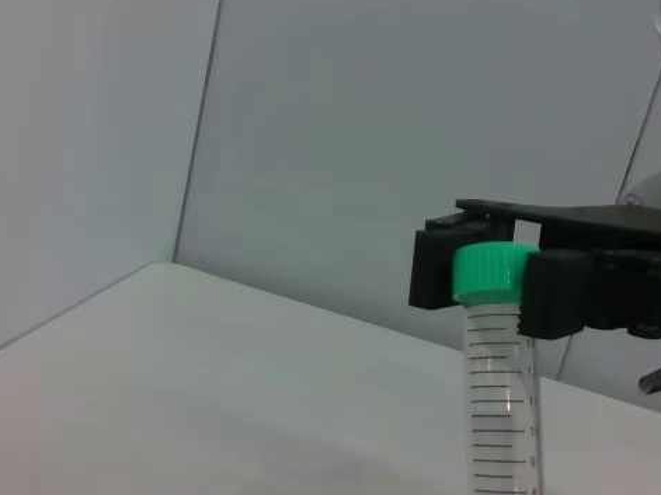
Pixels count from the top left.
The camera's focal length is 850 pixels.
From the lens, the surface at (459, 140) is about 76.5 cm away.
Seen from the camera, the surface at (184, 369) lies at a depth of 63.1 cm.
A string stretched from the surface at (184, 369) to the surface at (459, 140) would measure 32.0 cm.
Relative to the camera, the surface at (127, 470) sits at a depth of 49.5 cm.
